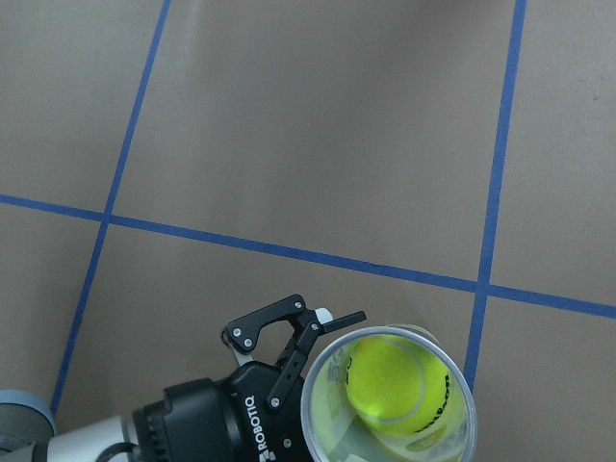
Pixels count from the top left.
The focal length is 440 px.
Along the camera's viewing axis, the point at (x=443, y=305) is 0.395 metres out.
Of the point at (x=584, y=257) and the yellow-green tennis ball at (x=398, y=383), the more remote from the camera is the point at (x=584, y=257).
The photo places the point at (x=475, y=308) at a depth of 0.389 metres.
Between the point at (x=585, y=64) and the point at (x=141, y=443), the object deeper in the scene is the point at (x=585, y=64).
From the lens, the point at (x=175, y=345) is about 0.450 metres away.
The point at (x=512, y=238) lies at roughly 0.392 metres from the camera.
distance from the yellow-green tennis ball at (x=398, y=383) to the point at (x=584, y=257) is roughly 0.214 metres
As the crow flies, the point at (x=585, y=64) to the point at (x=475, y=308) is 0.245 metres.
